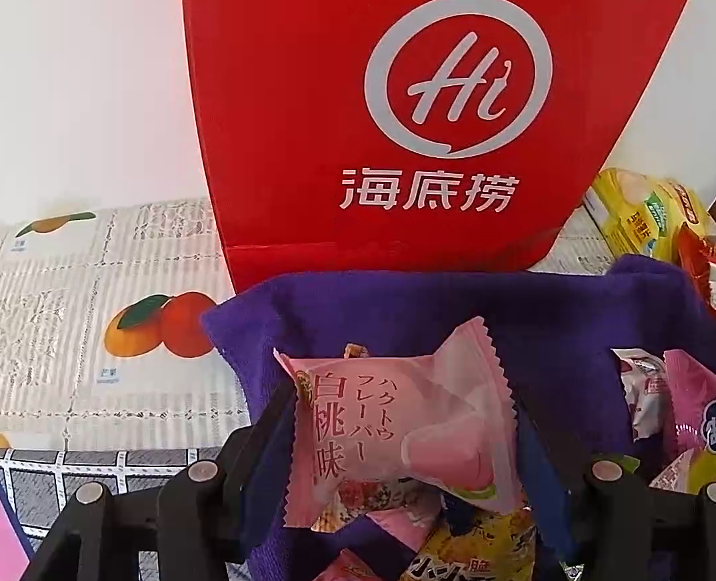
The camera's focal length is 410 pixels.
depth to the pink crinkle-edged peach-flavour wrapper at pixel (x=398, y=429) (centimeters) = 10.1
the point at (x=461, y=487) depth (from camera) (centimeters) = 9.8
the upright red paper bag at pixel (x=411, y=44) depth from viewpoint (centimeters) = 13.5
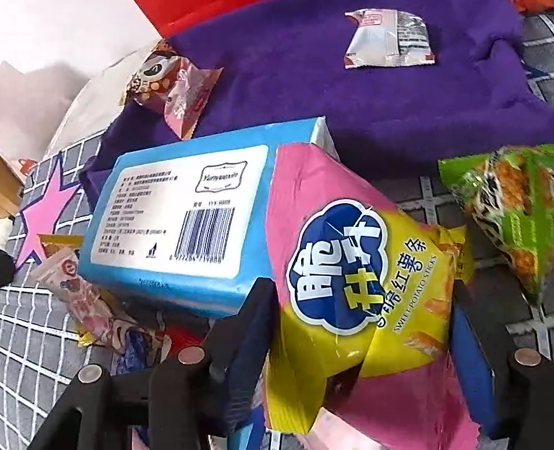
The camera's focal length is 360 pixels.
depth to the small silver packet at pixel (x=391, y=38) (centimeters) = 21.8
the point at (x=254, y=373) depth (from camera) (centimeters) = 9.2
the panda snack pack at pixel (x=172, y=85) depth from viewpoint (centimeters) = 28.1
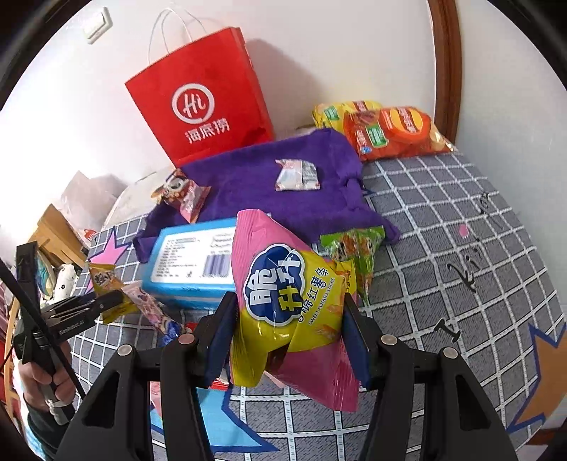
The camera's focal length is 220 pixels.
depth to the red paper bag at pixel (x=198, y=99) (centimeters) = 30.3
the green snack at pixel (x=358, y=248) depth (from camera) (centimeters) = 18.1
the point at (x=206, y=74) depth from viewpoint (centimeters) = 26.7
